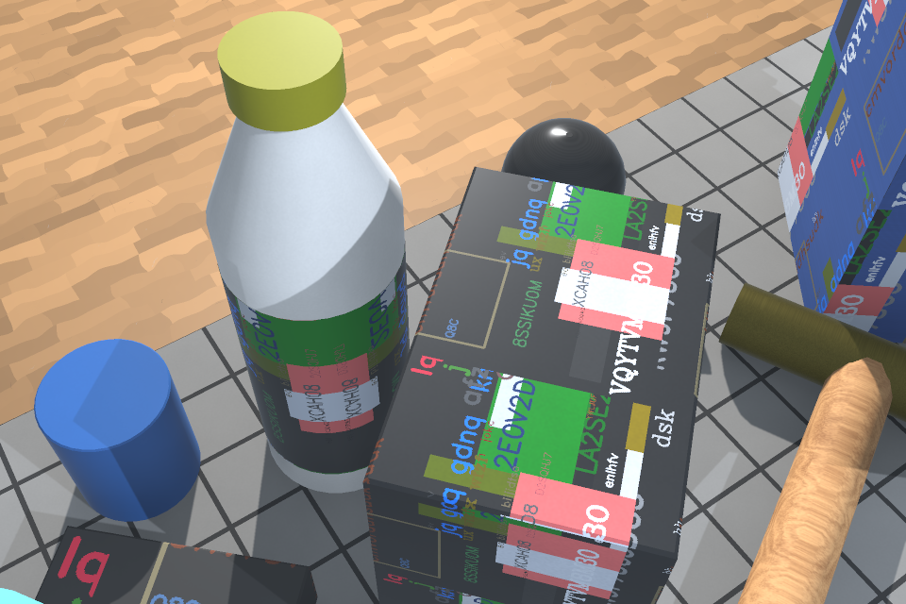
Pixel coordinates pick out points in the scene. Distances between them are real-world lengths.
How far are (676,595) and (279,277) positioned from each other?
0.181 meters

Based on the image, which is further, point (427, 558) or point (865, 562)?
point (865, 562)

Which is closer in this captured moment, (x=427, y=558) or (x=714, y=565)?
(x=427, y=558)

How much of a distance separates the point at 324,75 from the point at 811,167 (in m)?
0.261

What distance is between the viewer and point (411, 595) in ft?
0.756

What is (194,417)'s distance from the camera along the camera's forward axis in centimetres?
37.8

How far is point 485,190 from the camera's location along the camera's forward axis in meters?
0.237

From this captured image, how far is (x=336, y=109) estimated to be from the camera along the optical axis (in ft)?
0.786

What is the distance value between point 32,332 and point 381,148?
512 mm

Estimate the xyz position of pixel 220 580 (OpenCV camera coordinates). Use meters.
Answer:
(-0.074, 0.089, 0.309)

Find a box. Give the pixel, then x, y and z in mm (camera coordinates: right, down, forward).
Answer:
[545, 402], at (19, 21, 200)

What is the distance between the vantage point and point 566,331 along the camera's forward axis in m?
0.211

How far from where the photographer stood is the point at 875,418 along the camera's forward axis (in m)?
0.354

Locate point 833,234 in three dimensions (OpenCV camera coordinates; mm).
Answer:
(150, -27, 383)

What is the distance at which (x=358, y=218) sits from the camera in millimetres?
259

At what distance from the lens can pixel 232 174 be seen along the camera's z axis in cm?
25.3

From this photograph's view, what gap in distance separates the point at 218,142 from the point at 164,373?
1.082 m

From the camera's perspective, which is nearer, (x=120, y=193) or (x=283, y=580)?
(x=283, y=580)
